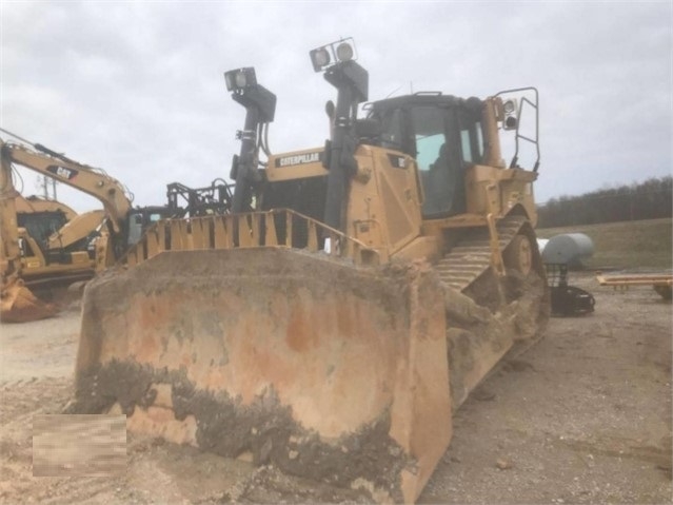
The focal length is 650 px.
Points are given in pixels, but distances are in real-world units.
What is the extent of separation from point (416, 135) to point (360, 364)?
3296 millimetres

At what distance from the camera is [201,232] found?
15.2ft

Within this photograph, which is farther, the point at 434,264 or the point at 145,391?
the point at 434,264

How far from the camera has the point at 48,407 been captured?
527cm

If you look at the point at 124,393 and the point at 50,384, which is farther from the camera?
the point at 50,384

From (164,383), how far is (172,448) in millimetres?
515

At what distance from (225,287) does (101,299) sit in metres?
1.24

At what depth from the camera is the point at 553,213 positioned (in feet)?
98.6

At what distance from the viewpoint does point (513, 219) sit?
262 inches

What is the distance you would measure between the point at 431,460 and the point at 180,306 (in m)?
2.07

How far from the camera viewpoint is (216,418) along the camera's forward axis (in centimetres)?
404

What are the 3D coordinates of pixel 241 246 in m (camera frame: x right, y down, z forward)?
(-0.65, -0.04, 4.44)

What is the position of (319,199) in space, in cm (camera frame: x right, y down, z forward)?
(-14, -45, 553)

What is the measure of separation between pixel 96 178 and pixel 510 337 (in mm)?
11868

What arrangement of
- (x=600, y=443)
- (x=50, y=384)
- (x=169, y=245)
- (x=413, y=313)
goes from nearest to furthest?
(x=413, y=313) < (x=600, y=443) < (x=169, y=245) < (x=50, y=384)

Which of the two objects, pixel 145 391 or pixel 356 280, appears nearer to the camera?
pixel 356 280

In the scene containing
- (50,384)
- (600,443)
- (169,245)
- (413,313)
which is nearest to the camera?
(413,313)

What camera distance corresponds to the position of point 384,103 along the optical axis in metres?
6.46

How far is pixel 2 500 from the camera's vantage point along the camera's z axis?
136 inches

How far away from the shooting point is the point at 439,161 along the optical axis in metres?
6.41

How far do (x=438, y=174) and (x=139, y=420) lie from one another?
3.62 meters

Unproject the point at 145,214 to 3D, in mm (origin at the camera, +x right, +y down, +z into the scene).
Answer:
(-4431, -881, 15102)

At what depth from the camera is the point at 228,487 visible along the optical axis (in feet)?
11.4
